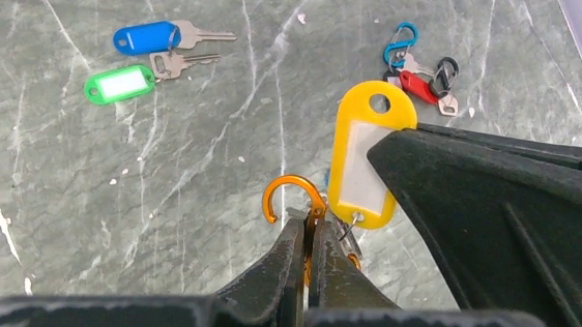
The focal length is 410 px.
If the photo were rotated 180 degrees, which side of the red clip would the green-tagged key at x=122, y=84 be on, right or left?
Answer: right
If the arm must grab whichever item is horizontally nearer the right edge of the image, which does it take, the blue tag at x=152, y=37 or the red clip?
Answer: the red clip
